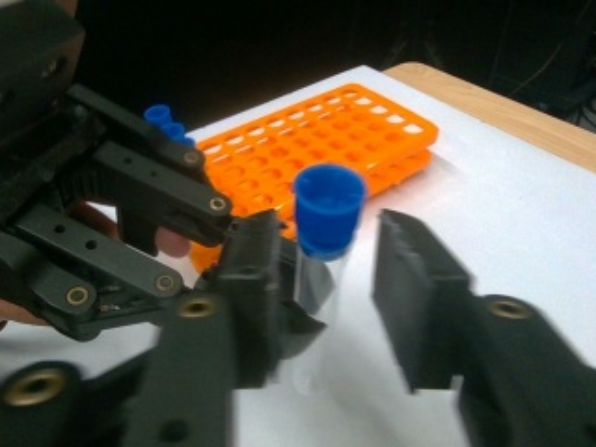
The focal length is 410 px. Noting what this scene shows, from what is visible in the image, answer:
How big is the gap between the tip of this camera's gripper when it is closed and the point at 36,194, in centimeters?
9.4

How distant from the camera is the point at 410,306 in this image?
8.7 cm

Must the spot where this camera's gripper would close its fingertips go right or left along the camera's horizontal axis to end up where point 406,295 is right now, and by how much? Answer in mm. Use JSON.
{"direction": "right", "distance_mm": 17}

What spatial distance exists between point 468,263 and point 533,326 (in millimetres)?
258

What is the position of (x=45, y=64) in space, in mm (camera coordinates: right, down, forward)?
(-80, -51, 125)

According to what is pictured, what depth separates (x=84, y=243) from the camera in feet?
0.403

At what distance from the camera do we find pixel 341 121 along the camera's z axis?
1.242ft

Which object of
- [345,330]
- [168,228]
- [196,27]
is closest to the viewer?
[168,228]

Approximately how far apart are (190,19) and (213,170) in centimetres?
77.8

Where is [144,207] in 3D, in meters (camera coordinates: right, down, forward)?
(-0.059, -0.006, 0.154)

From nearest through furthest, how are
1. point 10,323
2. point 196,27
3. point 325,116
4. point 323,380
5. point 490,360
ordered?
point 490,360
point 323,380
point 10,323
point 325,116
point 196,27

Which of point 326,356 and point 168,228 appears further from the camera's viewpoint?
point 326,356

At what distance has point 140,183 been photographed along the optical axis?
0.145 metres

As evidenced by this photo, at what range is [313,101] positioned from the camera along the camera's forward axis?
41.0cm

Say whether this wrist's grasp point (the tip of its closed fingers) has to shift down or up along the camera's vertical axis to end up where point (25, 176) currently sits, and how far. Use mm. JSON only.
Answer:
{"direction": "up", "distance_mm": 21}

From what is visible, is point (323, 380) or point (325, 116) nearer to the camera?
point (323, 380)

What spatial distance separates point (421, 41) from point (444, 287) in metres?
1.586

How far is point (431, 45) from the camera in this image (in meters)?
1.475

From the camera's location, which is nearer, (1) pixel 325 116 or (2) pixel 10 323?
(2) pixel 10 323

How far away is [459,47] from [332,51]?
45.6cm

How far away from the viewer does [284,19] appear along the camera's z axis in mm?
1153

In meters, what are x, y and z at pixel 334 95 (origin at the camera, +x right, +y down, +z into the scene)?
(0.037, -0.131, 0.417)

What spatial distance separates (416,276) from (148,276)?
0.080 m

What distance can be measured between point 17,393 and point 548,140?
0.509 meters

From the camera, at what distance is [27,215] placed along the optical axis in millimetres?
120

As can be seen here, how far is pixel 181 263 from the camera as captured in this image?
329 millimetres

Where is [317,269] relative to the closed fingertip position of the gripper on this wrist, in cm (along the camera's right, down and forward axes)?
(0.0, 0.7, 0.8)
